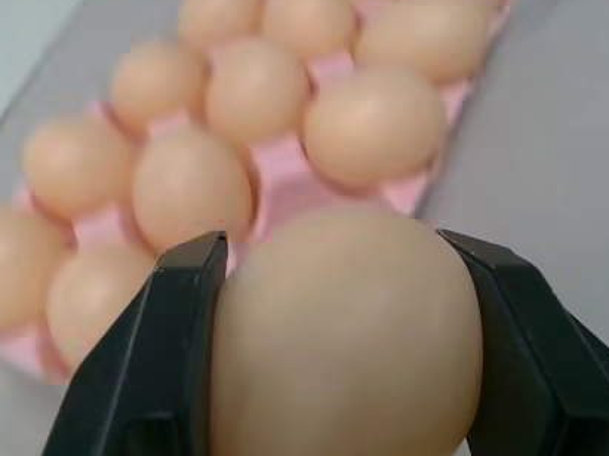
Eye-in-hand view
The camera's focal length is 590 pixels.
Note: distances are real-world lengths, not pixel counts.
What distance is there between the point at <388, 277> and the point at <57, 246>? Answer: That's roughly 0.136 m.
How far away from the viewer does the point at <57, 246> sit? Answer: Looks like 0.180 m.
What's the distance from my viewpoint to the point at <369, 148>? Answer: Somewhere near 0.175 m.
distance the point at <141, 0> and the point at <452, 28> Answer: Just about 0.206 m.
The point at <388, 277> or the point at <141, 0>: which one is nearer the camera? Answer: The point at <388, 277> is nearer.
